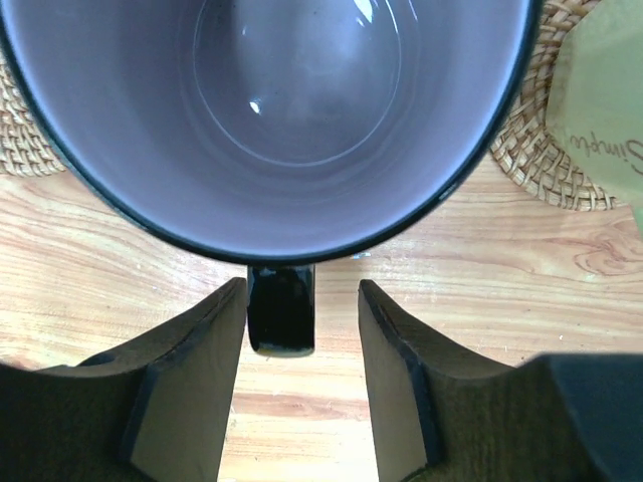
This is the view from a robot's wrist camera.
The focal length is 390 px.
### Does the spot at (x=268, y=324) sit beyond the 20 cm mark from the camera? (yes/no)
No.

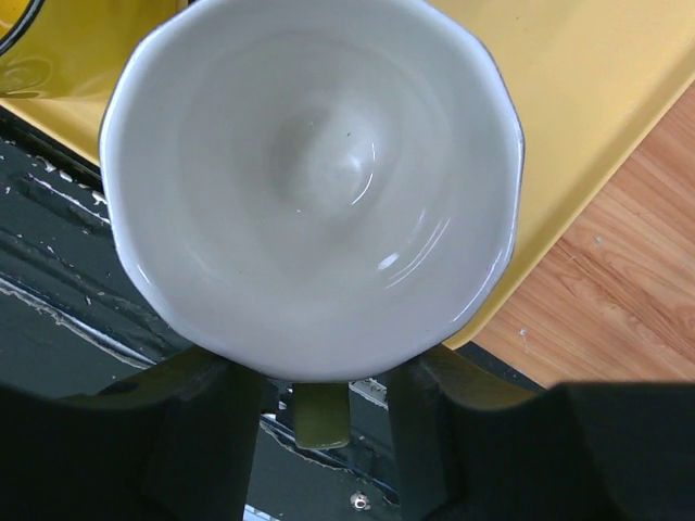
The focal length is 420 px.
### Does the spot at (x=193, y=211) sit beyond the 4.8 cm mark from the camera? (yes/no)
Yes.

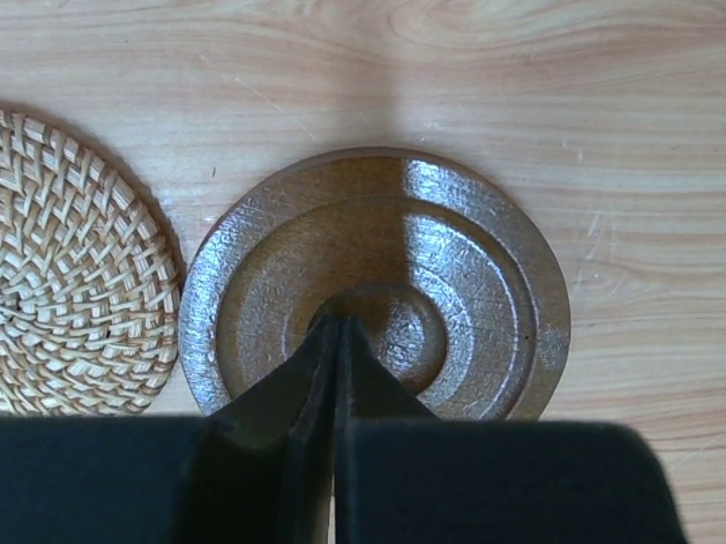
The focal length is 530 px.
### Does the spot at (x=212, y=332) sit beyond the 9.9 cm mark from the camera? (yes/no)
Yes.

